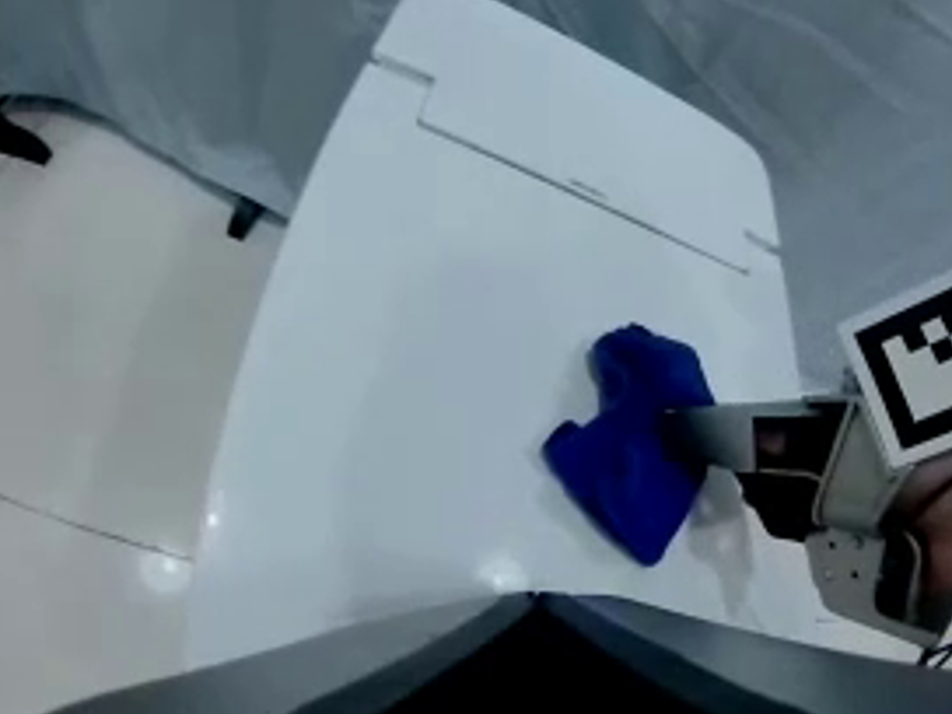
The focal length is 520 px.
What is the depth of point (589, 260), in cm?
35.7
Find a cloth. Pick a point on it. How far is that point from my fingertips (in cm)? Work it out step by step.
Where the fingertips would meet: pixel (587, 555), depth ≈ 11.0 cm
Cloth: pixel (635, 446), depth ≈ 29.1 cm
Ahead = object depth − fingertip depth = 29.1 − 11.0 = 18.1 cm
Right of the fingertips ≈ 3.9 cm
Down from the fingertips ≈ 2.2 cm
Distance = √(ahead² + right² + down²) = √(18.1² + 3.9² + 2.2²) = 18.6 cm
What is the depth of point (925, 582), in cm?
19.3
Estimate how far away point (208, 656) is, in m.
0.16
